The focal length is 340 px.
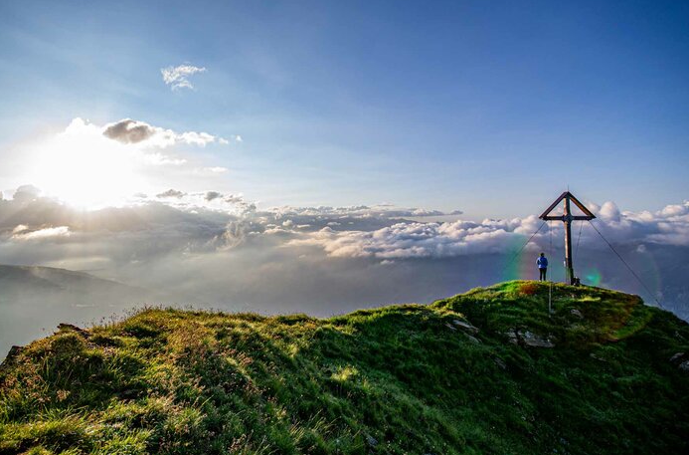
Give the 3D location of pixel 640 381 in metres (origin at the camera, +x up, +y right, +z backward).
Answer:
(-8.74, 16.71, -19.42)

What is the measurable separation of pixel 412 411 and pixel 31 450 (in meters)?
10.8

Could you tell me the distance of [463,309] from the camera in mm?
27418

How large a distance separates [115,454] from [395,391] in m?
10.7

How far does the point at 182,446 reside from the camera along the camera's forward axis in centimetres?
619

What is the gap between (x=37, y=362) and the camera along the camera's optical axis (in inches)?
311

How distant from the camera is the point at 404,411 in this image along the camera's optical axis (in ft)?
40.2

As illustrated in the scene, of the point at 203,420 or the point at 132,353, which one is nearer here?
the point at 203,420

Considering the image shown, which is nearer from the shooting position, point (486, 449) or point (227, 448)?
point (227, 448)

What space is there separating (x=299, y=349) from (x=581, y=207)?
30133mm

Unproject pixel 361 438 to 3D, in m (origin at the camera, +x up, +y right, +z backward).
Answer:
(-5.81, 0.45, -9.31)

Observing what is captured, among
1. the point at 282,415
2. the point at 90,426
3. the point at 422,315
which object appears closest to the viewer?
the point at 90,426

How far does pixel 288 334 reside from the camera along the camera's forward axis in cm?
1680

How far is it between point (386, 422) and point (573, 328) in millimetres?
19757

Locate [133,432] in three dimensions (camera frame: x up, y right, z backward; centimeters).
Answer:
(-382, -392, -621)

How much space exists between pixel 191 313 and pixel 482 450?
1532cm

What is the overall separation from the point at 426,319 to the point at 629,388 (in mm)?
11458

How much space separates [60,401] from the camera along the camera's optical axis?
22.4ft

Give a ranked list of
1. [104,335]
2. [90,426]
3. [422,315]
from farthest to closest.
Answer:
1. [422,315]
2. [104,335]
3. [90,426]

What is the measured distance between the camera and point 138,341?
437 inches

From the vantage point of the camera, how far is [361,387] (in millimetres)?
12539

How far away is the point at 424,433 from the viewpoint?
11.4 metres

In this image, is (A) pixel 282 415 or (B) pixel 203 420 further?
(A) pixel 282 415
